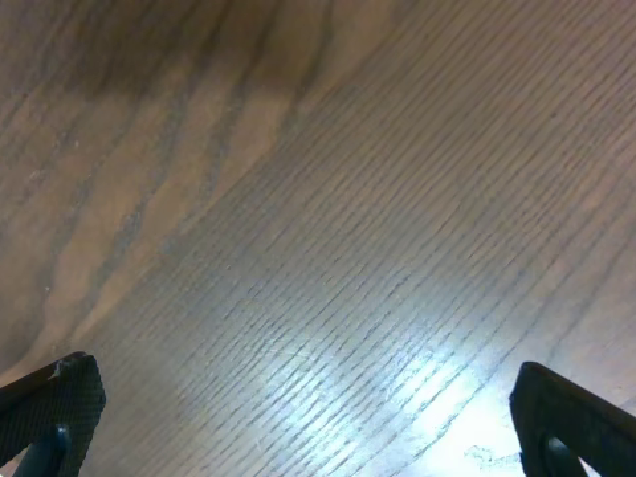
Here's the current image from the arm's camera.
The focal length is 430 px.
- How far off is the spot at pixel (274, 322) from whoever took this picture? Measure in m. A rough figure will do. Leave out the unit.
= 0.20
- Verify: the spot at pixel (24, 384) has smaller depth from the camera than the spot at pixel (329, 89).
= yes
- how much deeper in the frame is the spot at pixel (493, 384) than the spot at pixel (528, 424)
Measure in m. A rough figure will do. Leave out the unit.
= 0.13
- Depth of the spot at pixel (314, 414) from the viewer? Measure in m. A rough figure will do. Leave out the unit.
= 0.22
- how far away is the spot at pixel (24, 384) from the spot at pixel (329, 89)
Measure in m. A rough figure will do. Leave out the unit.
= 0.15
- Please report the distance between the lens and the spot at pixel (110, 418). Measure in m. A rough figure will do. Leave out the unit.
= 0.21
